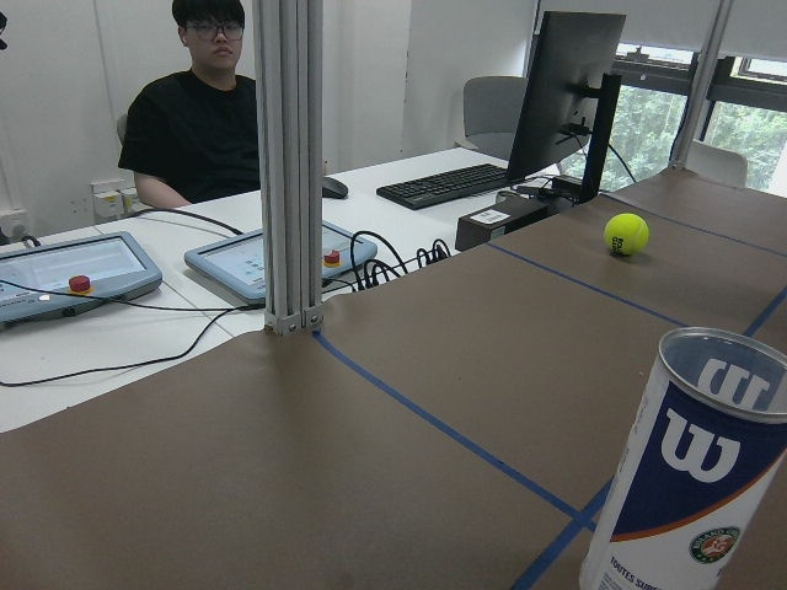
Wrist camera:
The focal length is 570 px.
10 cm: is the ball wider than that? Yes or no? No.
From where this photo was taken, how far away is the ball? 92.3 cm.
